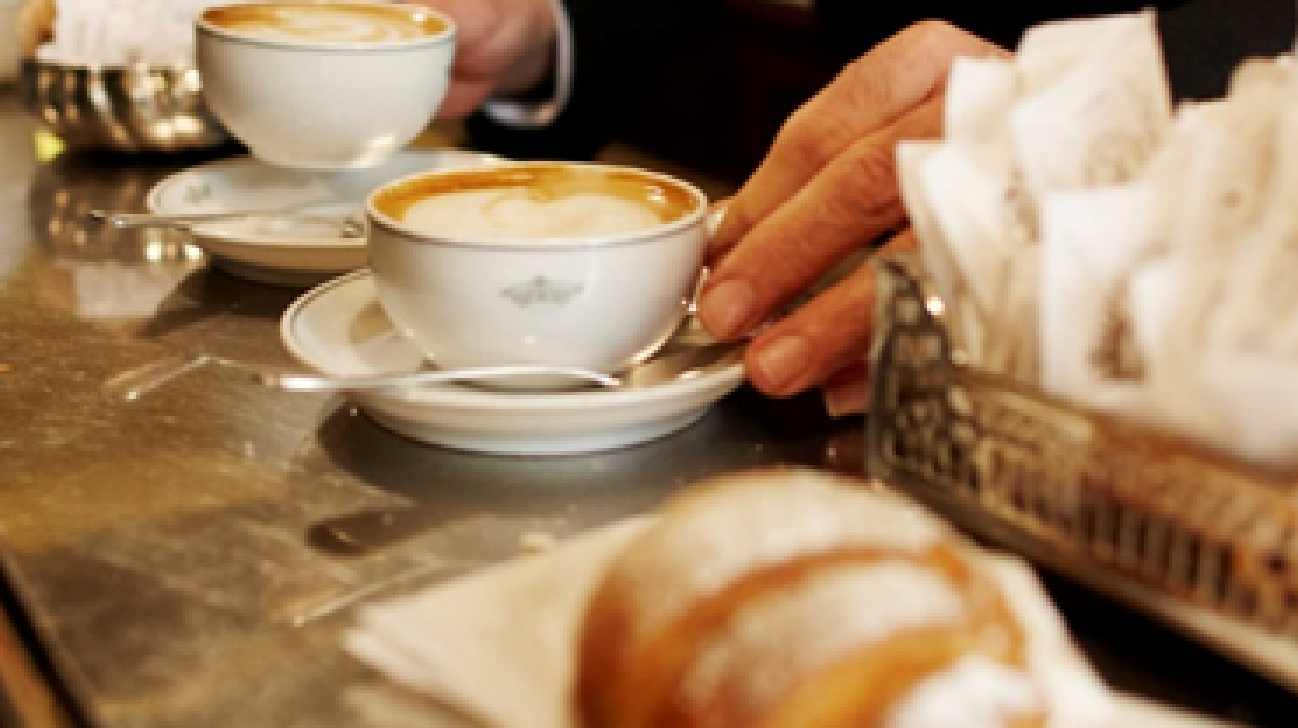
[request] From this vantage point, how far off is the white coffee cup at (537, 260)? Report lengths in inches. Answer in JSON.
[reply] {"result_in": 24.1}
